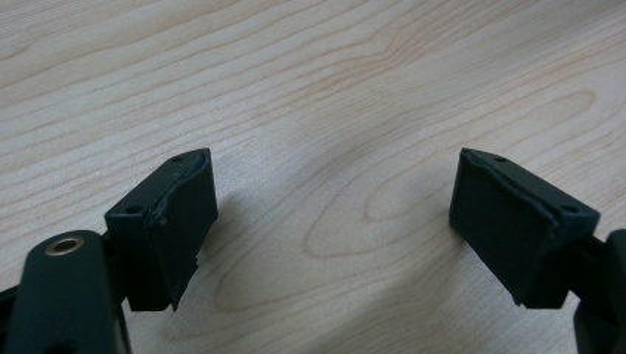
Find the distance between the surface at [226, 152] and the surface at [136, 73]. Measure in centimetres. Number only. 5.7
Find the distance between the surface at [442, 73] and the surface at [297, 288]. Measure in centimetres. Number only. 10.6
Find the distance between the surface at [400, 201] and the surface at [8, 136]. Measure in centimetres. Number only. 14.9
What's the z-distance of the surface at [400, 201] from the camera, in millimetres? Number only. 113
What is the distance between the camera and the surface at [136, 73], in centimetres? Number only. 13.5
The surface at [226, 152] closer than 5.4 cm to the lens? no
